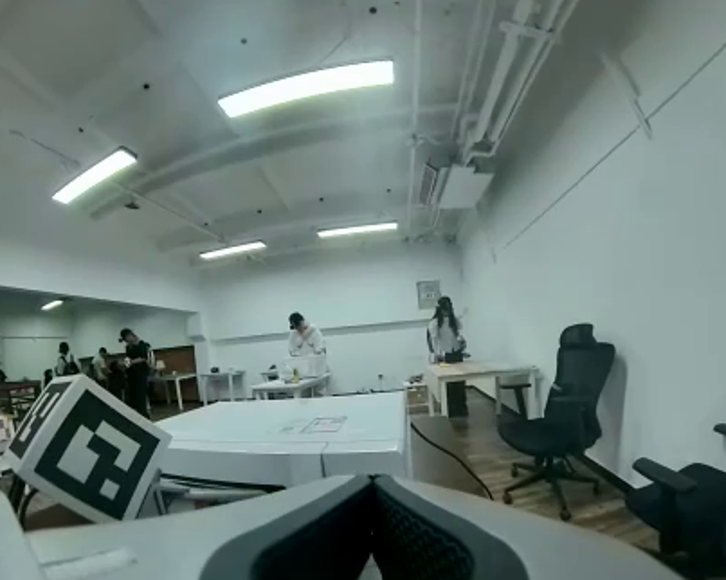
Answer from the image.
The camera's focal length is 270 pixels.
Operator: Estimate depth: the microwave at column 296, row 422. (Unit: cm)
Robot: About 35.4 centimetres
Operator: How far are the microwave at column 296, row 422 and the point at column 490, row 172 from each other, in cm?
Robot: About 327.4 centimetres
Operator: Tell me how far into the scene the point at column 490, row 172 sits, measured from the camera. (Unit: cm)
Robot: About 283.3 centimetres
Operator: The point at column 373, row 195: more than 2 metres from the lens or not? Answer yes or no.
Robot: Yes
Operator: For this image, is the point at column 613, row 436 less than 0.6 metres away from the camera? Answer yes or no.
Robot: No
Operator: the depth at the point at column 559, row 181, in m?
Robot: About 1.919 metres
